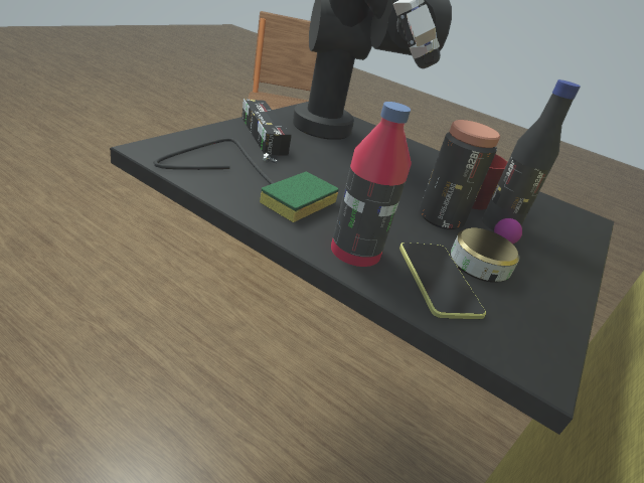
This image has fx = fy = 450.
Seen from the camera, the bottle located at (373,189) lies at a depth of 50.1 cm.
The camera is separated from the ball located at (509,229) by 65.5 cm.
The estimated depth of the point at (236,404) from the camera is 134.0 cm.
